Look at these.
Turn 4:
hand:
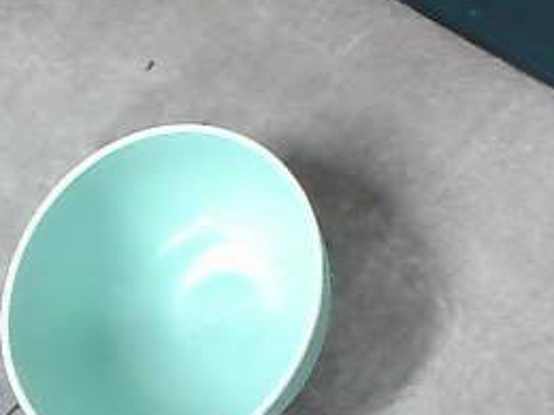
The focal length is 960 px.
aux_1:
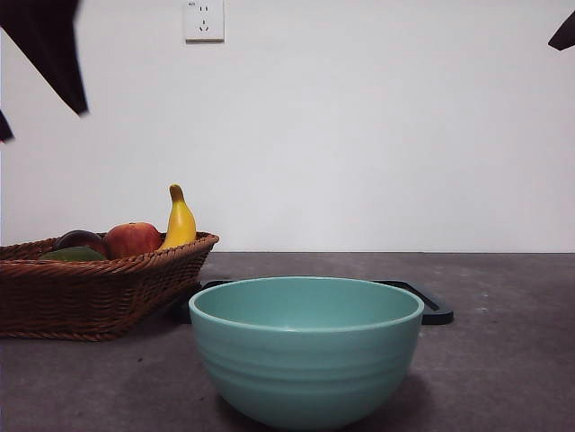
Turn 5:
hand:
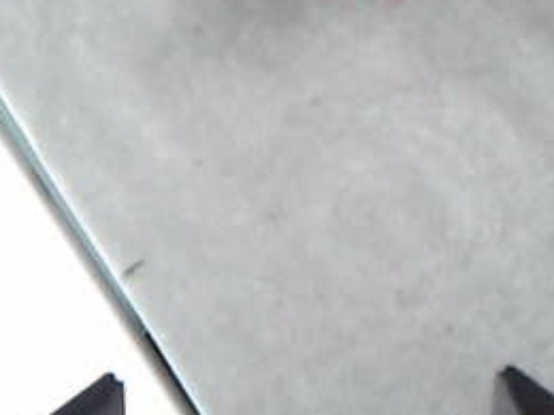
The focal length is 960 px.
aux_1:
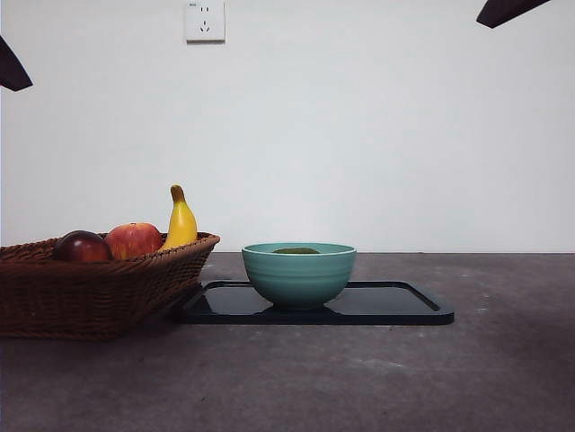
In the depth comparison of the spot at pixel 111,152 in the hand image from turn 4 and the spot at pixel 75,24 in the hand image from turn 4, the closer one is the spot at pixel 111,152 in the hand image from turn 4.
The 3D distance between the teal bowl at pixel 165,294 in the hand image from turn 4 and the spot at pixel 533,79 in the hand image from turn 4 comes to 16.7 cm.
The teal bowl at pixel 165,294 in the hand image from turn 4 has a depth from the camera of 38.5 cm.
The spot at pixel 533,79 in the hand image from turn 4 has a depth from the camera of 36.2 cm.
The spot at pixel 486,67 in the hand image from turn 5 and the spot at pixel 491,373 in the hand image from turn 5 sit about 10.9 cm from each other.
